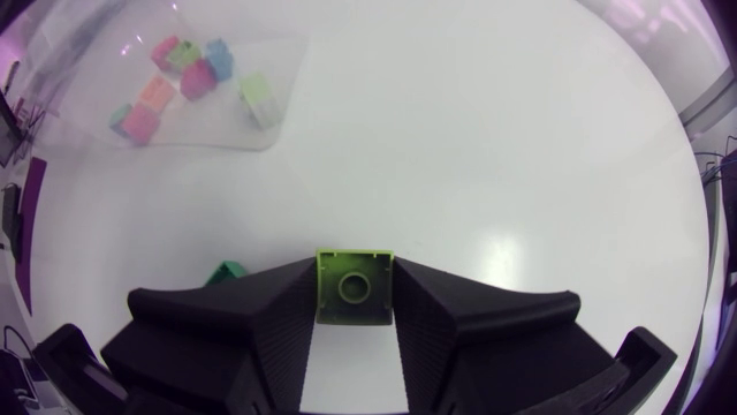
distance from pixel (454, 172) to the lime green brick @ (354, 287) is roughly 11.9 cm
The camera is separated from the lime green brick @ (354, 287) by 10.3 cm.
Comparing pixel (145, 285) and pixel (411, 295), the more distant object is pixel (145, 285).
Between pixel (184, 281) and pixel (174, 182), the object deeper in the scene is pixel (174, 182).
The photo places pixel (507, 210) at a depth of 17.1 cm.
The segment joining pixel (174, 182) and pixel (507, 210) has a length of 27.3 cm.
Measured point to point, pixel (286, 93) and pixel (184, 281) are 17.7 cm apart.
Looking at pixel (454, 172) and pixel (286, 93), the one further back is pixel (286, 93).
